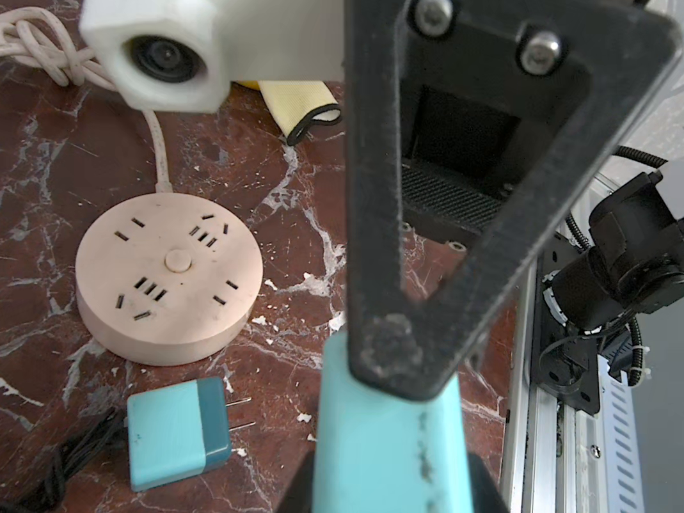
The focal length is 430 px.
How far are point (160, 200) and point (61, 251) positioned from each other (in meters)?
0.062

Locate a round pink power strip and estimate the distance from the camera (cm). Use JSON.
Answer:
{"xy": [170, 282], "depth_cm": 26.9}

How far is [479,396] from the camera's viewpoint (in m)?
0.339

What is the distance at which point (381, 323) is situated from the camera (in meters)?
0.071

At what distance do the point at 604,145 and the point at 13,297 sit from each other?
0.985ft

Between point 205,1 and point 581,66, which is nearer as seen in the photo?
point 581,66

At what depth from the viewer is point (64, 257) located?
28.6cm

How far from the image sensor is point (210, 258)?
28.6 cm

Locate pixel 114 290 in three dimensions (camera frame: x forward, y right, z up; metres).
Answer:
(0.256, -0.122, -0.016)

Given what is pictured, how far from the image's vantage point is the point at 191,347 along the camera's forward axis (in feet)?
0.847

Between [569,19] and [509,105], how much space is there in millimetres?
19

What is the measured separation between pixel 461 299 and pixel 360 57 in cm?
4.4

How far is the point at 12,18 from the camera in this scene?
329 mm

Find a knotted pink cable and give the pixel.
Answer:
(7, 42)

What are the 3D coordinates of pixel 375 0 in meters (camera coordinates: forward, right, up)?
(0.076, 0.007, 0.044)

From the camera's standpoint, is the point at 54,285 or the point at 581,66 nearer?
the point at 581,66

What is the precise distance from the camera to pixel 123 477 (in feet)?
0.784

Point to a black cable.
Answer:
(13,507)

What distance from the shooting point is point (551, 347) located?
1.216ft

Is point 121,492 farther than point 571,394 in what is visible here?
No
